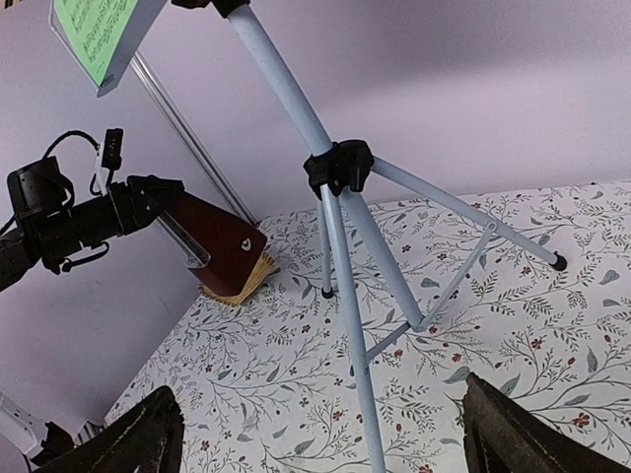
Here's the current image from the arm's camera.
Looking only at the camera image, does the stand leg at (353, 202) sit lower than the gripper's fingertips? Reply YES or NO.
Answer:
NO.
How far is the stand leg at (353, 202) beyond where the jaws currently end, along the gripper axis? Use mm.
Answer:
207 millimetres or so.
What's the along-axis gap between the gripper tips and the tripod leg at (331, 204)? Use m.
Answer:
0.178 metres.
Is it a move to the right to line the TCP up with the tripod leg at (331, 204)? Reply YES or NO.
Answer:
YES
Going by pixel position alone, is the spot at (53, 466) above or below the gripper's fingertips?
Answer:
In the shot, the spot at (53, 466) is below the gripper's fingertips.
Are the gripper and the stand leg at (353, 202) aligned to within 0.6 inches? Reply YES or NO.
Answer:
NO
